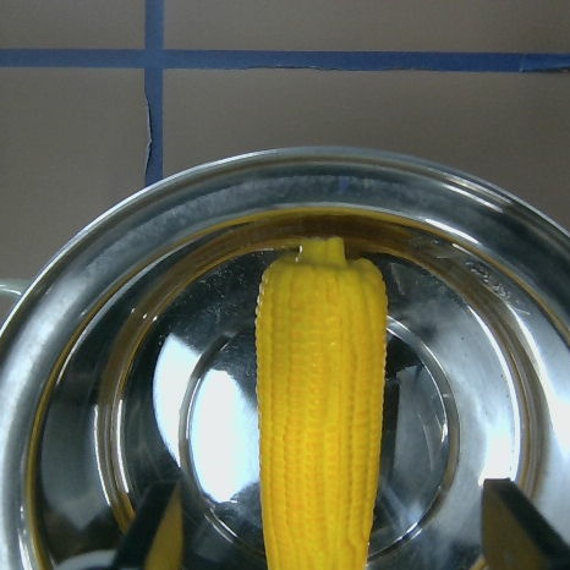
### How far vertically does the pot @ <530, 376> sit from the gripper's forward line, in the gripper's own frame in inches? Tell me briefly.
Roughly 0.6 inches up.

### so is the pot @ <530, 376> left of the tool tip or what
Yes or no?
no

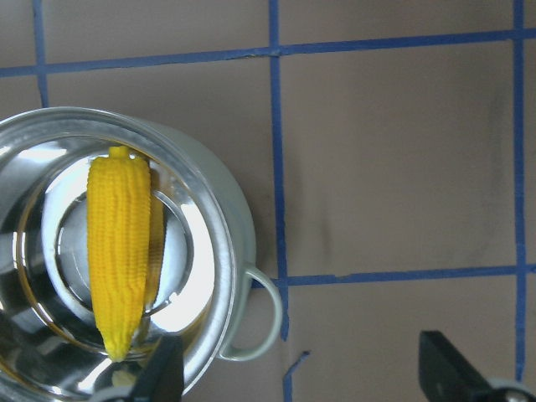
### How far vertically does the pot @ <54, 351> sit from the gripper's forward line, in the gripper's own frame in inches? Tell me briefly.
Roughly 3.9 inches down.

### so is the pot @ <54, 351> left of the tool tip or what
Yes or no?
yes

